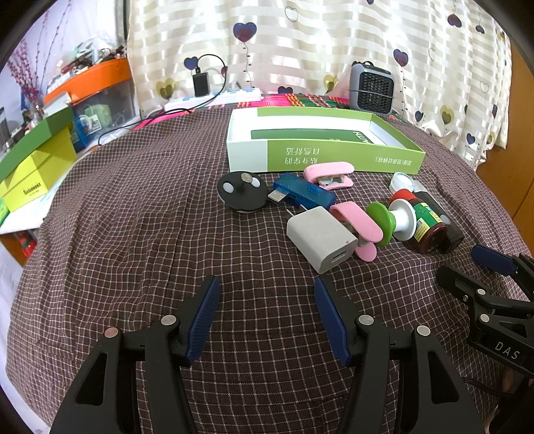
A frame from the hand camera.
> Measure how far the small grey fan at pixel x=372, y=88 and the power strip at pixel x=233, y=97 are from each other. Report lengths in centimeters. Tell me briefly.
Roughly 33.9 centimeters in a straight line.
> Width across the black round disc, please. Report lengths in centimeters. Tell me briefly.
Around 4.2 centimeters, I'd say.
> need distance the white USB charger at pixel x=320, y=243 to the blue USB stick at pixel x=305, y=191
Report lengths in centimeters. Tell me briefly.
Estimated: 5.8 centimeters.
